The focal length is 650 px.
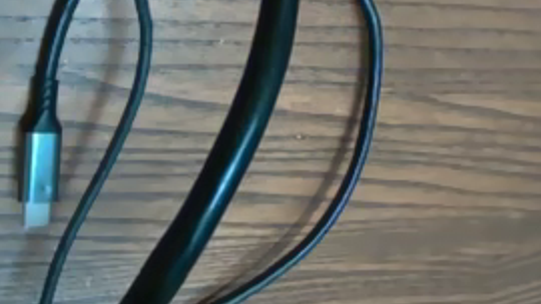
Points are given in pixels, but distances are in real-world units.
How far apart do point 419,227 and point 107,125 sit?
14.1 centimetres

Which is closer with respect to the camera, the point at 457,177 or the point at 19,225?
the point at 19,225

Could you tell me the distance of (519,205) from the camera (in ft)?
0.99

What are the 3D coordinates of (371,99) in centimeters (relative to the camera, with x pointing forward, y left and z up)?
(24.1, -3.7, 2.0)

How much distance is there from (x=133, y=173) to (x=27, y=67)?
46 mm

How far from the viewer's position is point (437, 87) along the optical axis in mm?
260

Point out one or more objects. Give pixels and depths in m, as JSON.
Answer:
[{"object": "small silver plug", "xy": [39, 167], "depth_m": 0.187}]

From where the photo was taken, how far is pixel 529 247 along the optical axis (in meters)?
0.31

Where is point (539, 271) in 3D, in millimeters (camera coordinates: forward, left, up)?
(321, -132, -58)

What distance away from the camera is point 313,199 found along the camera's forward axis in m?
0.24

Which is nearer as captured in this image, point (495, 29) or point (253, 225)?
point (253, 225)

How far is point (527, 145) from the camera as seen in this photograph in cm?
29.5

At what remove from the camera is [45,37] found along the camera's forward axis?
18.4 cm

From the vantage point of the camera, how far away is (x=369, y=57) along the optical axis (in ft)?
0.79

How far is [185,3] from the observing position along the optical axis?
20.1 cm

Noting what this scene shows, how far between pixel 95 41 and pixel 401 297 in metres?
0.17

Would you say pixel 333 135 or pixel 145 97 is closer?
pixel 145 97

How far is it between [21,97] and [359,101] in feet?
0.39
